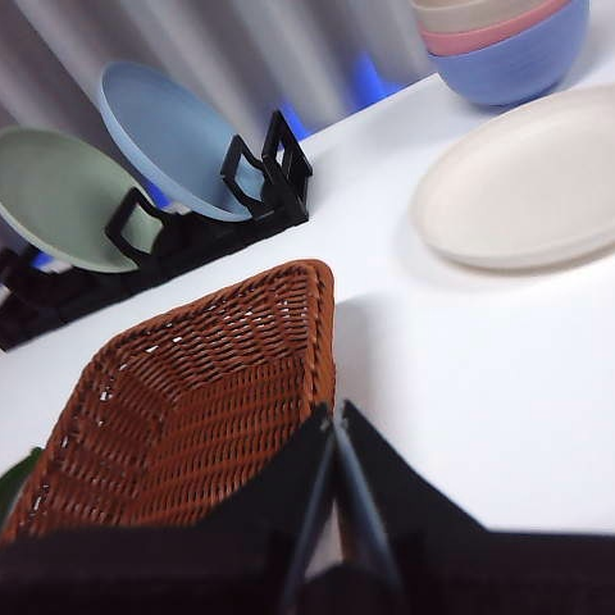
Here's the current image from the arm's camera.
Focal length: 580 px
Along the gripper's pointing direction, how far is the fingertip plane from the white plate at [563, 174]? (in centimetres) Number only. 33.3
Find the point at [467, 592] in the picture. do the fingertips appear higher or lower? higher
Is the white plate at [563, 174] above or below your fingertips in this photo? above
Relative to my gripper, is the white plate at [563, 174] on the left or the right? right
